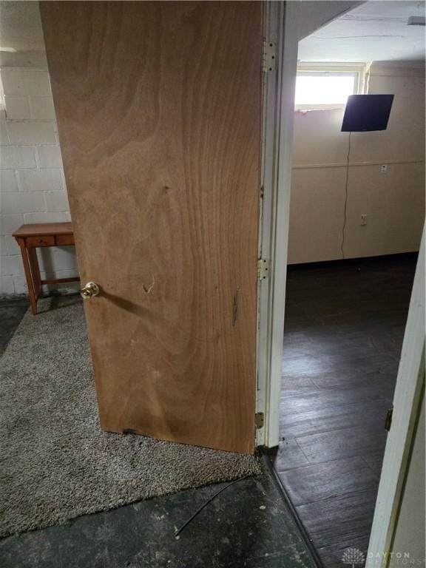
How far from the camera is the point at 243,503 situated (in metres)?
1.53

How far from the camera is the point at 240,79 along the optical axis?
118 cm

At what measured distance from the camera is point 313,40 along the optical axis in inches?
110

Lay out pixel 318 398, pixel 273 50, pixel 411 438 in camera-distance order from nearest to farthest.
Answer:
pixel 411 438, pixel 273 50, pixel 318 398

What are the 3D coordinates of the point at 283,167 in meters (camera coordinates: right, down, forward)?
(0.27, -0.44, 1.35)

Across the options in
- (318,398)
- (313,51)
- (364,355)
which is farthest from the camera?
(313,51)

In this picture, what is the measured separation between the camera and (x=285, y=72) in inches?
48.8

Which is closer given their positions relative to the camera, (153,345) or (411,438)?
(411,438)

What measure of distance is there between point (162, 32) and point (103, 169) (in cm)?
50

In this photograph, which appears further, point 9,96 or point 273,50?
point 9,96

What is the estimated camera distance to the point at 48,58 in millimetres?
1244

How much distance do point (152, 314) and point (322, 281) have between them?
2833 mm

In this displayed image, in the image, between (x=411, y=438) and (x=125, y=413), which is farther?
(x=125, y=413)

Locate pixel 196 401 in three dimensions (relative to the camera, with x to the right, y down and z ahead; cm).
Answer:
(-8, 55, 168)

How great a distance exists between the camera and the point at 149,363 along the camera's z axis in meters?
1.65

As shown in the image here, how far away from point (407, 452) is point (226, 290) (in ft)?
2.76

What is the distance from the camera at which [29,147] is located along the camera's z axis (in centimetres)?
318

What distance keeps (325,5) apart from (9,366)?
9.85 ft

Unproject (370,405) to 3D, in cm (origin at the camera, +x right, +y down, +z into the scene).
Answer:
(92, 71, 209)

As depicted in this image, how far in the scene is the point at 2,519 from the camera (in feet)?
4.79

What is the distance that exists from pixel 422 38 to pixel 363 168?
1.42 meters

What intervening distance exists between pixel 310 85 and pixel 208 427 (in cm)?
357

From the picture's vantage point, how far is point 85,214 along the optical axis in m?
1.44
